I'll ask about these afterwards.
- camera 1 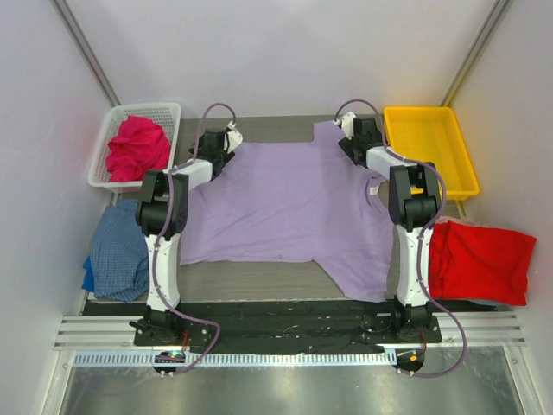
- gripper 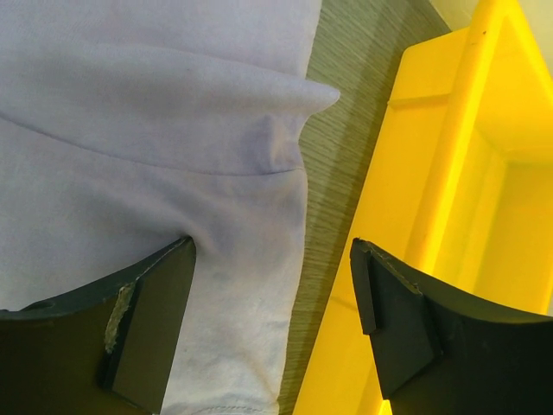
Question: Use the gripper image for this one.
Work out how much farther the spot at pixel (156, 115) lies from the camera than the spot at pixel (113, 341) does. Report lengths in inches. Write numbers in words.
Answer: Two inches

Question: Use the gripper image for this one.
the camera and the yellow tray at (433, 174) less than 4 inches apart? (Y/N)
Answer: N

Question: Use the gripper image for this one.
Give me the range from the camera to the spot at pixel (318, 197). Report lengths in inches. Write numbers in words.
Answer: Eight inches

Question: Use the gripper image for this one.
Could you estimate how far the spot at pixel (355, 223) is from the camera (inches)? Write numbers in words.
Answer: Eight inches

